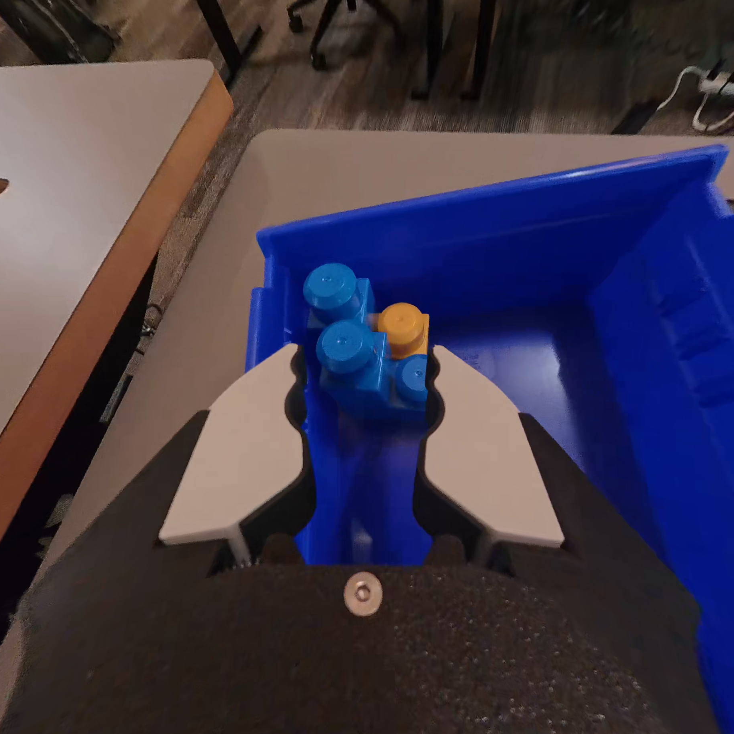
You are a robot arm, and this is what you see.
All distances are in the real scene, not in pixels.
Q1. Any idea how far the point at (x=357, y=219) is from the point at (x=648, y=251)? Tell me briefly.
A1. Looks like 15.7 cm.

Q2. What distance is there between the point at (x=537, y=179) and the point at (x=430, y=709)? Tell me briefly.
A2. That's roughly 18.2 cm.

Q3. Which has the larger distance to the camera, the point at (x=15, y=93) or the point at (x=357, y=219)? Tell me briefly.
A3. The point at (x=15, y=93) is further away.

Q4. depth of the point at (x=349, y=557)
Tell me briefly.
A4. It's roughly 19.9 cm from the lens.

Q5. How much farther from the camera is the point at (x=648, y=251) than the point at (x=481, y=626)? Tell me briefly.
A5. Depth difference is 12.8 cm.

